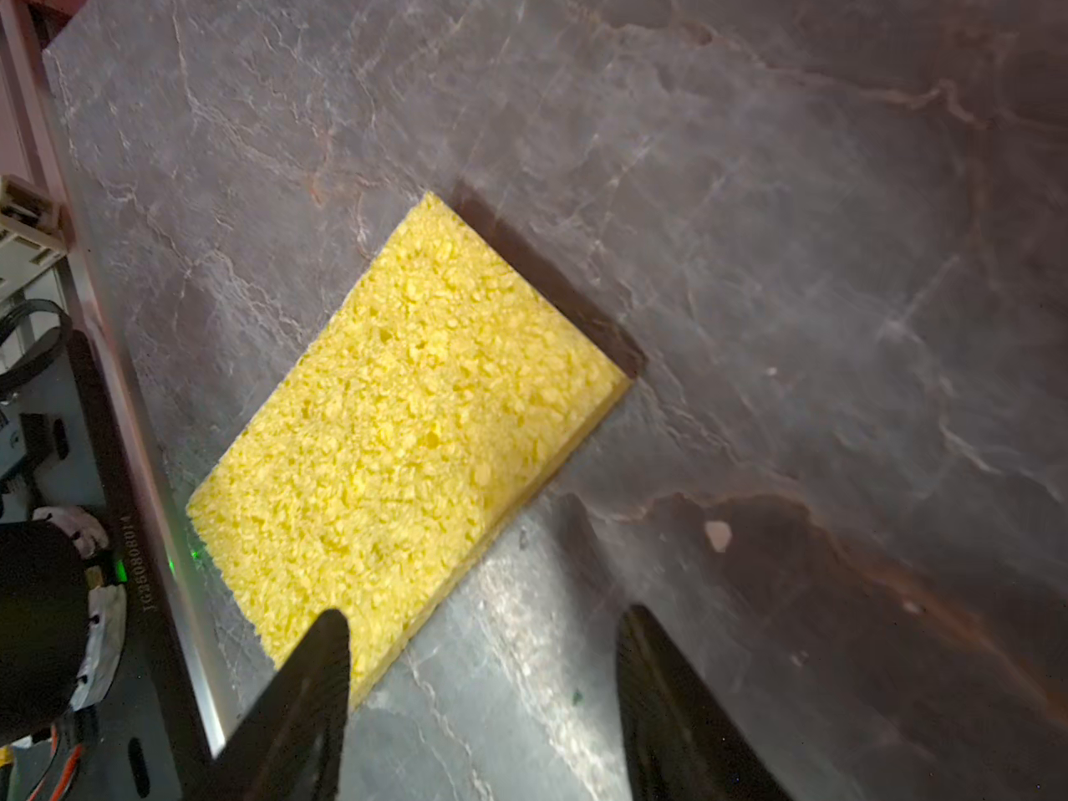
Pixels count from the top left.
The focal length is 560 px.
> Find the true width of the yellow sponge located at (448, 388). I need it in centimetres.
~7.5 cm
